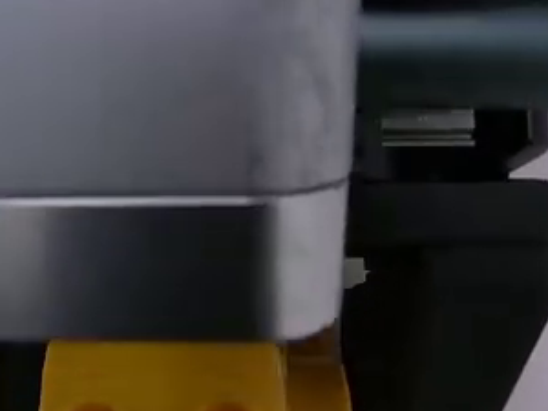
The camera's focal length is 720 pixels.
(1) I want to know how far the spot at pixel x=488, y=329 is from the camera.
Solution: 101 millimeters
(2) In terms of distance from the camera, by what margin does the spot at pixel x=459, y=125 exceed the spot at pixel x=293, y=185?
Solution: 63 millimeters
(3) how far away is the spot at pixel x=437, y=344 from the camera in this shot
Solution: 101 millimeters
